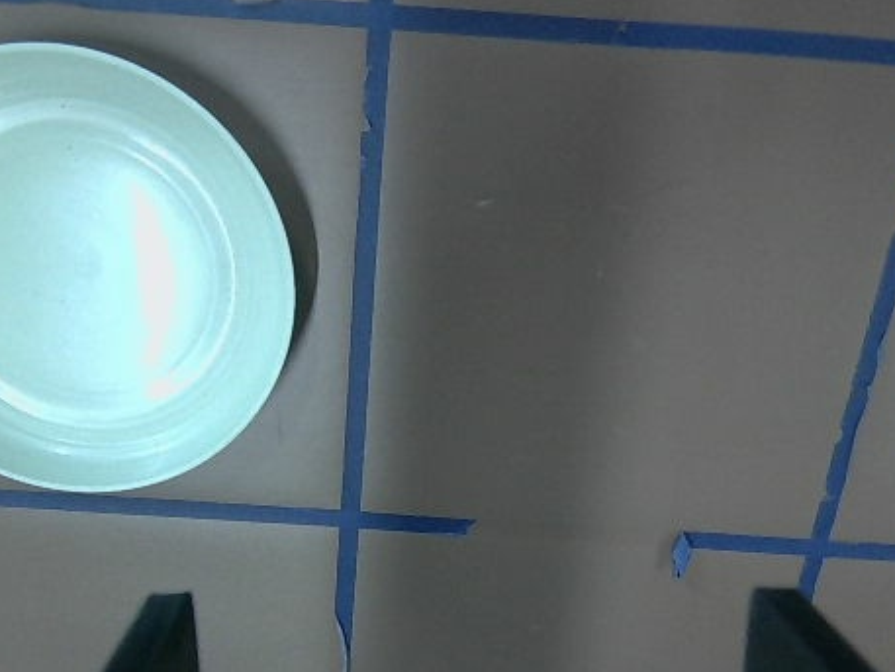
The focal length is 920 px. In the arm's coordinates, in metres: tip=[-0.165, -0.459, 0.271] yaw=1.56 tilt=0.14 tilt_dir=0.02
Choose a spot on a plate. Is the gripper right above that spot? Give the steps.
Plate: pixel (63, 261)
Where the gripper would land: (436, 271)
Error right in the picture ≈ -0.167 m
Error up in the picture ≈ 0.009 m
Picture right, in the arm's axes = (cos(yaw), sin(yaw)) = (cos(1.56), sin(1.56)) = (0.011, 1.000)
Picture up, in the arm's axes = (-sin(yaw), cos(yaw)) = (-1.000, 0.011)
Move = error right · picture right + error up · picture up = -0.167 · (0.011, 1.000) + 0.009 · (-1.000, 0.011) = (-0.011, -0.167) m
Goal = tip + move = (-0.165, -0.459) + (-0.011, -0.167) = (-0.176, -0.626) m
Distance to move = √((-0.011)² + (-0.167)²) = 0.167 m
Lined up (within 0.02 m)? 0.167 ≥ 0.02, so no
